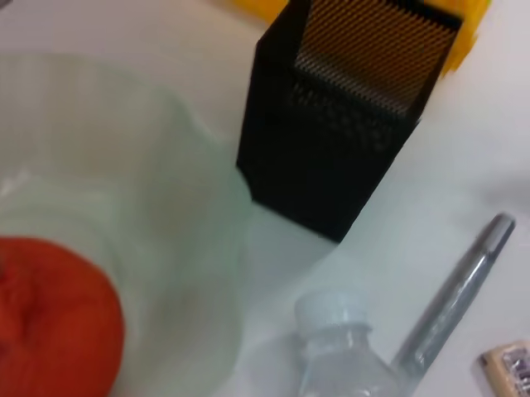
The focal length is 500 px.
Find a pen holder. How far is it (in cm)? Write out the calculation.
Pixel: (348, 141)
Endpoints: (254, 65), (409, 135)
Apparent size = √((409 - 254)² + (135 - 65)²) = 170 px
Physical size ≈ 6.9 cm
Distance = focal length × physical size / apparent size = 500 × 6.9 / 170 = 20.3 cm
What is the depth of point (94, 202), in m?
0.28
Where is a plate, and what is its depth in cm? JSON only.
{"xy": [125, 191], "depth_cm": 27.8}
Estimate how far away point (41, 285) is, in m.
0.21
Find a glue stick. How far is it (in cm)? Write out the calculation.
Pixel: (456, 298)
Endpoints: (442, 285), (470, 304)
Apparent size = √((470 - 442)² + (304 - 285)²) = 34 px
Physical size ≈ 1.9 cm
Distance = focal length × physical size / apparent size = 500 × 1.9 / 34 = 27.9 cm
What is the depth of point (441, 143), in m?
0.33
